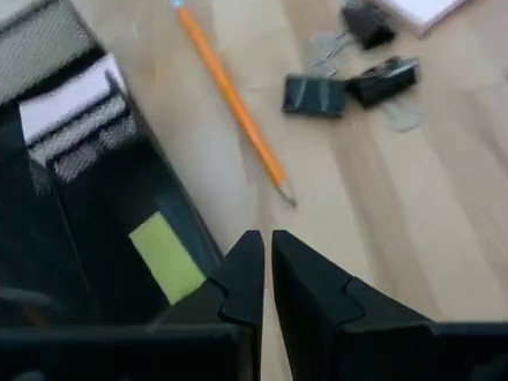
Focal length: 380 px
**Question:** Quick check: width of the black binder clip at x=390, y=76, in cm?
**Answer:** 1.7cm.

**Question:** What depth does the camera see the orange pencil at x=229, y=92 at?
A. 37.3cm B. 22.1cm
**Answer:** B

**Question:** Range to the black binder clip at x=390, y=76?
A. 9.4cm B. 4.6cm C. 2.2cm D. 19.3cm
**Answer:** D

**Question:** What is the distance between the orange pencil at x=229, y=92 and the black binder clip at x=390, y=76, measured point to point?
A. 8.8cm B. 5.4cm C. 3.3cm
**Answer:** A

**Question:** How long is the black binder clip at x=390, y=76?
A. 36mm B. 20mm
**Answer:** A

